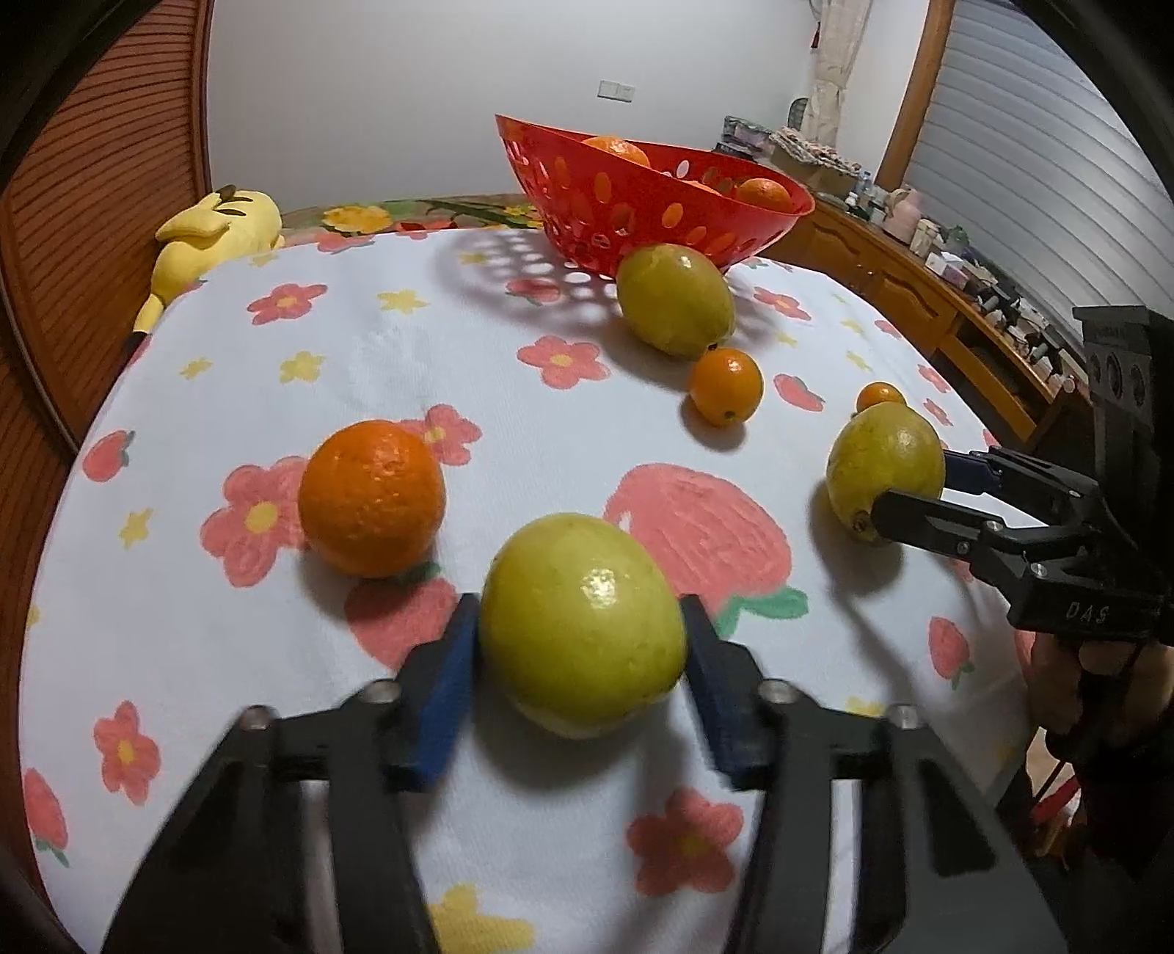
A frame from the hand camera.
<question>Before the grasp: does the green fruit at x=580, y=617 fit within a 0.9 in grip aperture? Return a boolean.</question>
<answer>False</answer>
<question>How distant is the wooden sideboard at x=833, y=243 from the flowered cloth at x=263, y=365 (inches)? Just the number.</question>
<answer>70.4</answer>
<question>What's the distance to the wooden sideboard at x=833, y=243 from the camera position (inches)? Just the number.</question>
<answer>51.5</answer>
